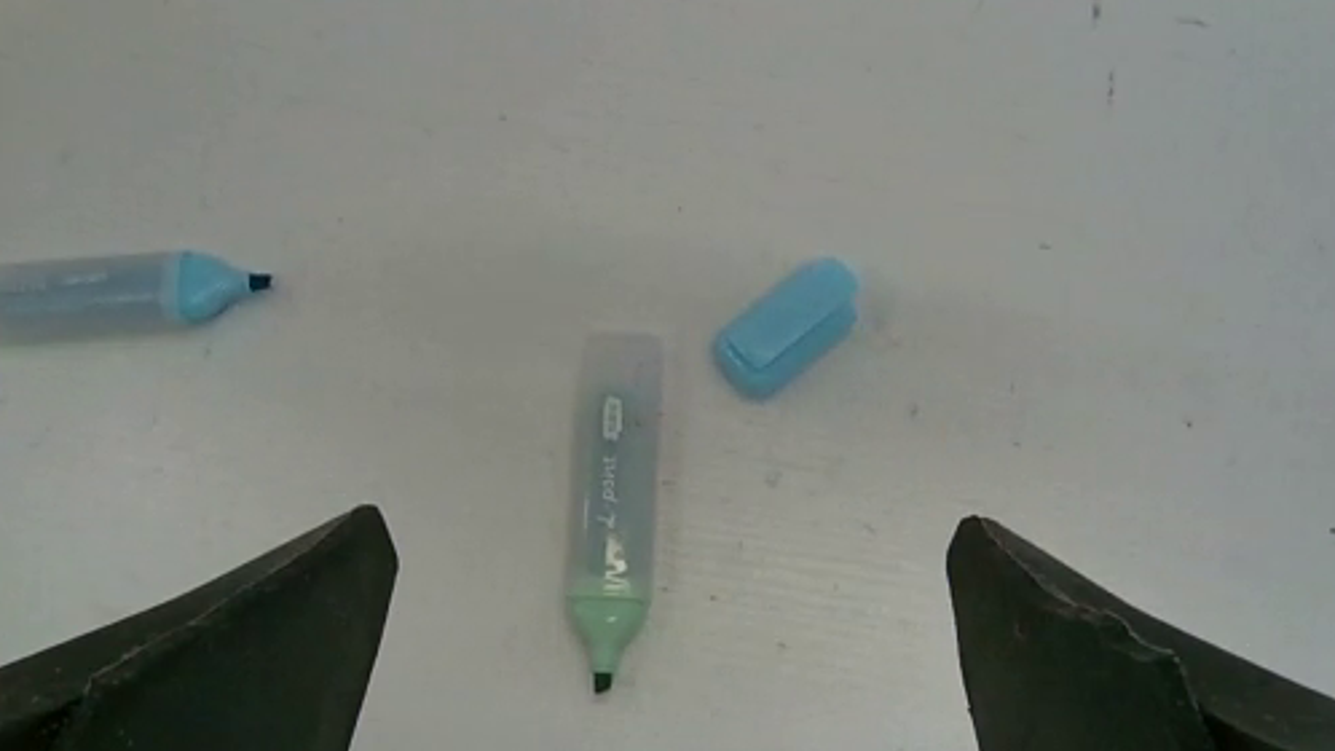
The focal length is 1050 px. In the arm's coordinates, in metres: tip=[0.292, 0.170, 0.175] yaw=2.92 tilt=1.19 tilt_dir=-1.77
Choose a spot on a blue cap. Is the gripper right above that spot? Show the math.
Blue cap: at (786, 325)
Spot straight below the gripper: (715, 649)
Gap right in the image ≈ 0.021 m
Gap up in the image ≈ 0.091 m
Image right, in the arm's axes = (cos(yaw), sin(yaw)) = (cos(2.92), sin(2.92)) = (-0.976, 0.220)
Image up, in the arm's axes = (-sin(yaw), cos(yaw)) = (-0.220, -0.976)
Move = gap right × image right + gap up × image up = 0.021 × (-0.976, 0.220) + 0.091 × (-0.220, -0.976) = (-0.041, -0.084) m
Goal = tip + move = (0.292, 0.170) + (-0.041, -0.084) = (0.251, 0.086) m
Length of the move = √((-0.041)² + (-0.084)²) = 0.093 m
Lined up (within 0.02 m)? 0.093 ≥ 0.02, so no
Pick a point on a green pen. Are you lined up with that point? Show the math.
Green pen: at (612, 505)
Spot straight below the gripper: (715, 649)
Gap right in the image ≈ -0.029 m
Gap up in the image ≈ 0.039 m
Image right, in the arm's axes = (cos(yaw), sin(yaw)) = (cos(2.92), sin(2.92)) = (-0.976, 0.220)
Image up, in the arm's axes = (-sin(yaw), cos(yaw)) = (-0.220, -0.976)
Move = gap right × image right + gap up × image up = -0.029 × (-0.976, 0.220) + 0.039 × (-0.220, -0.976) = (0.020, -0.044) m
Goal = tip + move = (0.292, 0.170) + (0.020, -0.044) = (0.312, 0.126) m
Length of the move = √(0.020² + (-0.044)²) = 0.048 m
Lined up (within 0.02 m)? 0.048 ≥ 0.02, so no
